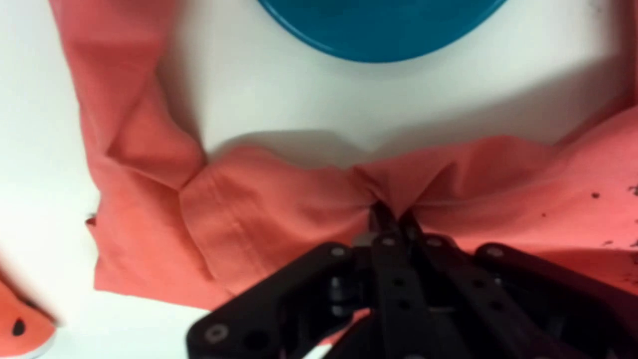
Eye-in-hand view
### Camera-to-pixel (488, 190) range in cm? Number only.
15

### What's the distance from my viewpoint to the shirt located at (239, 225) in cm? Number only.
18

### does pixel (477, 116) sit further than 30 cm away from the lens
Answer yes or no.
No

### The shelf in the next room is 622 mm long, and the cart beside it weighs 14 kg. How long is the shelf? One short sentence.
The shelf is 622 mm long.

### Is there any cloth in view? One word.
Yes

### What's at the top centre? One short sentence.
It's a smooth blue object with a rounded edge, only partly in view.

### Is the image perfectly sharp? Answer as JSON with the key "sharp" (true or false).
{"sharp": false}

